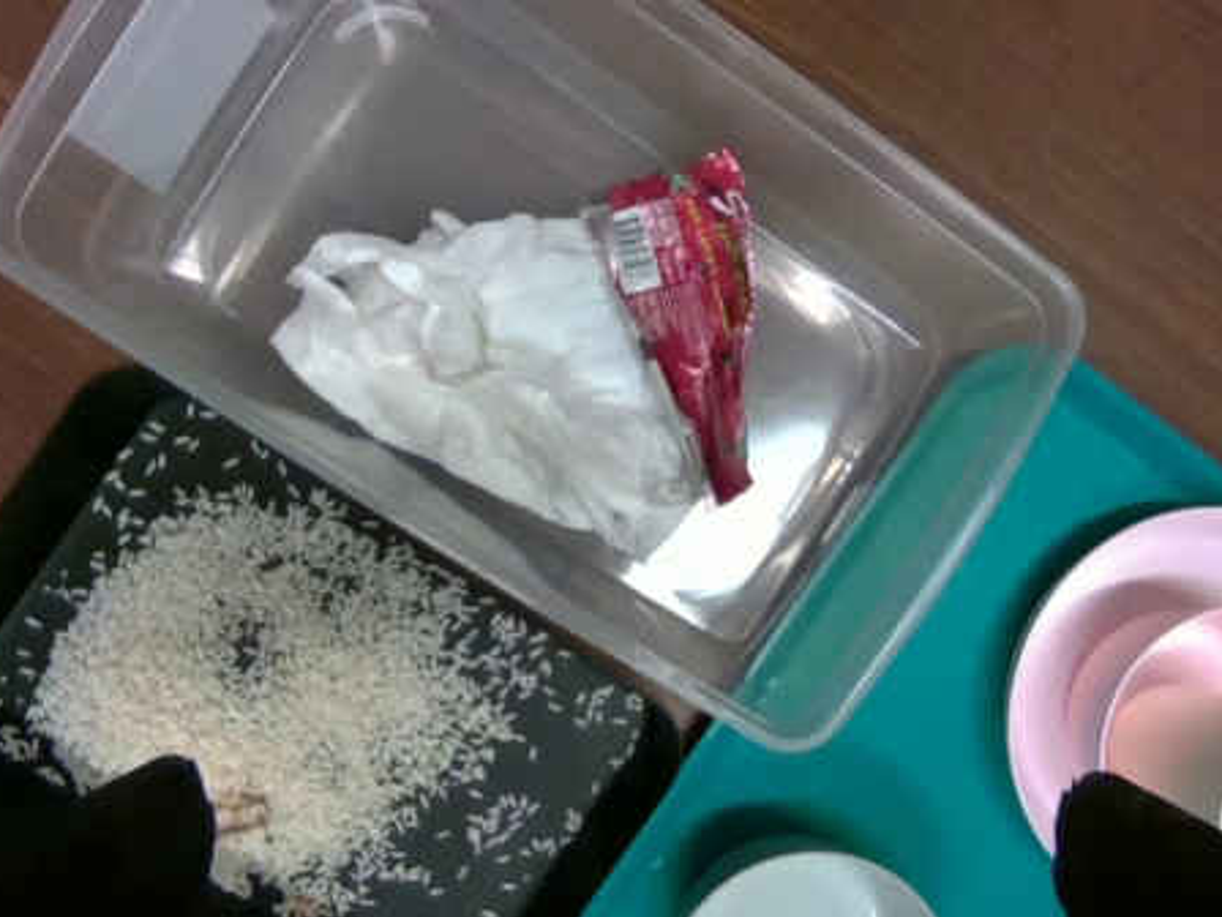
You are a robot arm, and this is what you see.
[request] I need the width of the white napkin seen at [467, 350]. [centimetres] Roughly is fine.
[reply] 15 centimeters
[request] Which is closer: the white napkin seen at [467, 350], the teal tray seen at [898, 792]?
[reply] The white napkin
